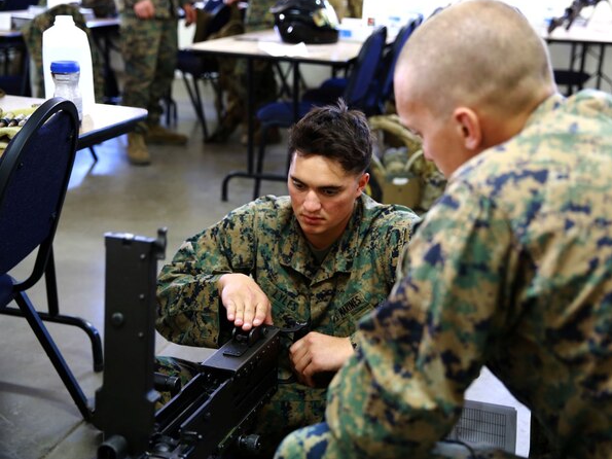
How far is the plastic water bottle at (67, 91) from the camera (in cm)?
232.8
